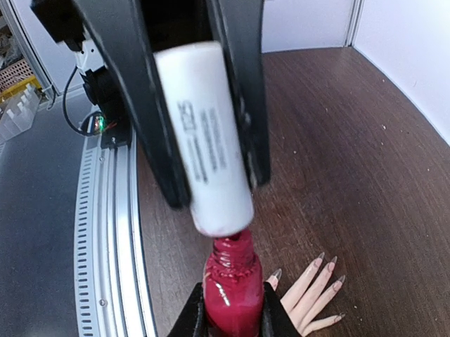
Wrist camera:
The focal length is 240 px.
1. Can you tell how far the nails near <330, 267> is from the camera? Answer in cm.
About 26.7 cm
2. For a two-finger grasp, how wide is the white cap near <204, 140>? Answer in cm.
About 1.3 cm
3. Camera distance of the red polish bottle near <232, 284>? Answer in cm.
About 6.4 cm
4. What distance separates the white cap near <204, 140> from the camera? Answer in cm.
About 5.0 cm
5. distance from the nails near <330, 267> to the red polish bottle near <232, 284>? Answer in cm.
About 25.9 cm
